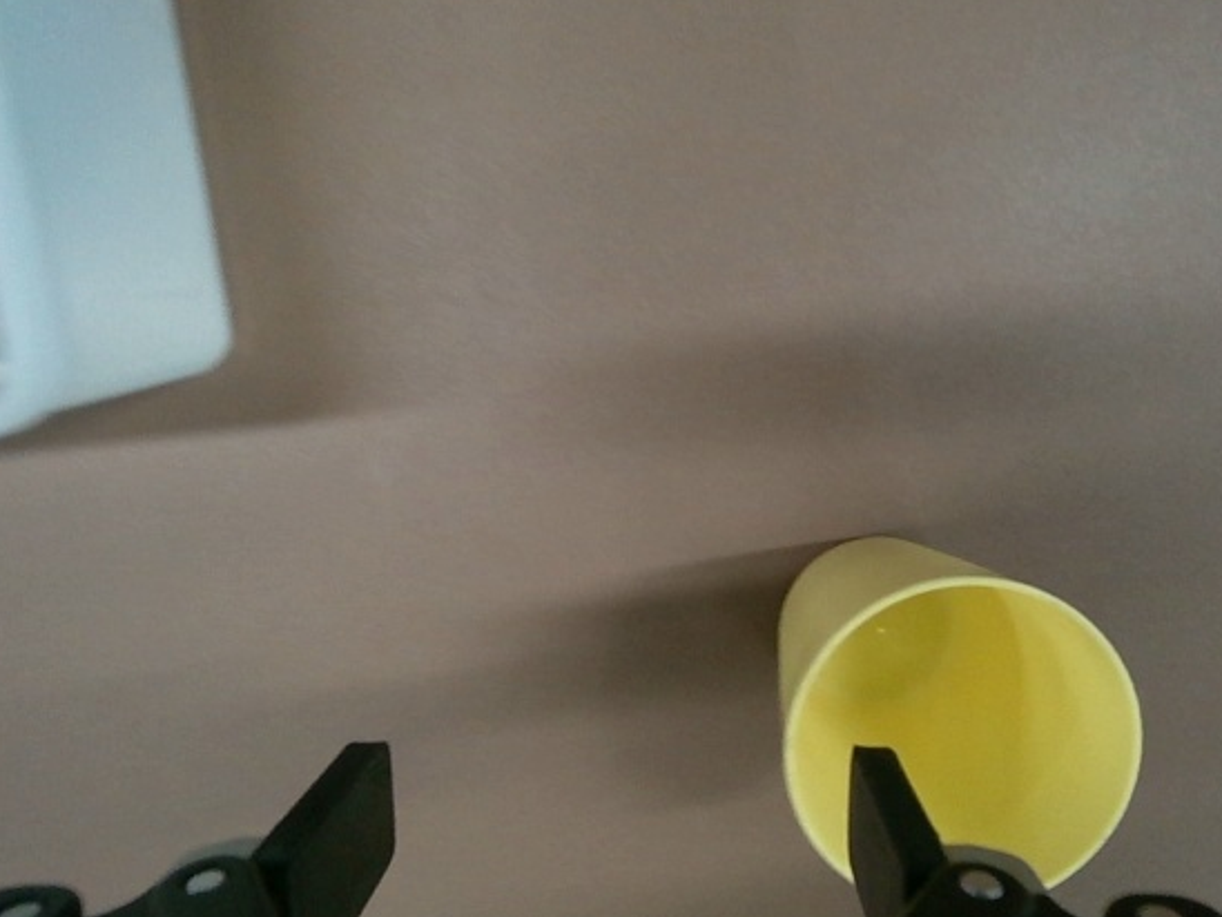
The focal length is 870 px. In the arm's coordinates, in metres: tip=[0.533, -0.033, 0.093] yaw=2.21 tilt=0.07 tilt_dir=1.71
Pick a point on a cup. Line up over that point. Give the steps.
Cup: at (946, 663)
Where the gripper would land: (620, 647)
Gap right in the image ≈ 0.098 m
Gap up in the image ≈ -0.007 m
Image right, in the arm's axes = (cos(yaw), sin(yaw)) = (cos(2.21), sin(2.21)) = (-0.597, 0.803)
Image up, in the arm's axes = (-sin(yaw), cos(yaw)) = (-0.803, -0.597)
Move = gap right × image right + gap up × image up = 0.098 × (-0.597, 0.803) + (-0.007) × (-0.803, -0.597) = (-0.053, 0.083) m
Goal = tip + move = (0.533, -0.033) + (-0.053, 0.083) = (0.480, 0.050) m
Length of the move = √((-0.053)² + 0.083²) = 0.098 m
Already lined up (within 0.02 m)? 0.098 ≥ 0.02, so no
